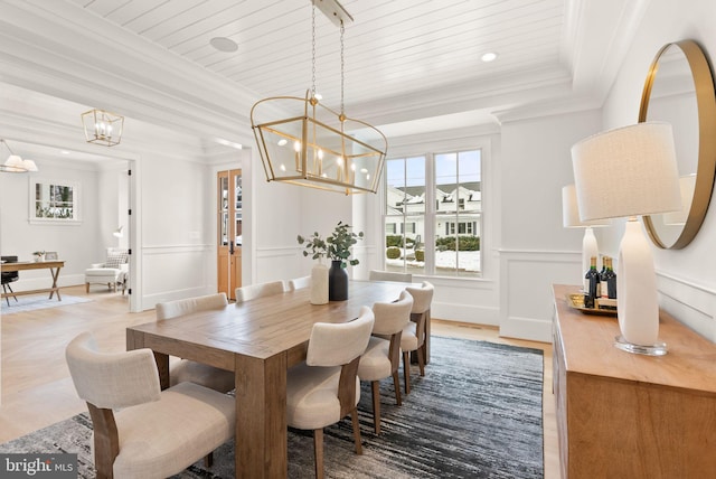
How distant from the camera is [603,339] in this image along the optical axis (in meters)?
1.31

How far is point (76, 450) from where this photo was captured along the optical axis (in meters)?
1.97

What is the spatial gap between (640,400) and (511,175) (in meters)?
3.55

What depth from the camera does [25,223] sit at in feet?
23.6

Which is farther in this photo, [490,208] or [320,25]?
[490,208]

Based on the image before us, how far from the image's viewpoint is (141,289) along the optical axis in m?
5.54

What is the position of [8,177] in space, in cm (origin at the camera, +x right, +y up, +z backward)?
(-698, 124, -695)

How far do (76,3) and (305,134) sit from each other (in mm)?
2080

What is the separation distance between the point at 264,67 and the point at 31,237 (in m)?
7.17

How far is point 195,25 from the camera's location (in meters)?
2.79

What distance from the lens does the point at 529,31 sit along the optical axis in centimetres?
290

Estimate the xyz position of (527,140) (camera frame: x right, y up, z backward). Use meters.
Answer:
(1.96, 1.14, -4.02)

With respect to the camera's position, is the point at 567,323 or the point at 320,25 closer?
the point at 567,323

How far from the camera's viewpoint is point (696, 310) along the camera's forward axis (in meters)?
1.41

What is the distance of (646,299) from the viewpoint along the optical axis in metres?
1.15

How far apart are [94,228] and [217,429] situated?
9071mm

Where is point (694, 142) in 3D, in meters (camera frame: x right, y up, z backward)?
(1.39, 0.40, -1.44)

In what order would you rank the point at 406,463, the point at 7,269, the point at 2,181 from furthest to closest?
the point at 2,181, the point at 7,269, the point at 406,463

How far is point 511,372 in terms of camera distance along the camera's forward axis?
10.2 ft

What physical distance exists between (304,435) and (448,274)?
11.4 feet

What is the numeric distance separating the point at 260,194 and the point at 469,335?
344 centimetres

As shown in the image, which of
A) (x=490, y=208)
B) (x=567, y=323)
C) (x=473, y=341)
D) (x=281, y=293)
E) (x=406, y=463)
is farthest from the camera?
(x=490, y=208)

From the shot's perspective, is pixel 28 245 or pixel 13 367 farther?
pixel 28 245
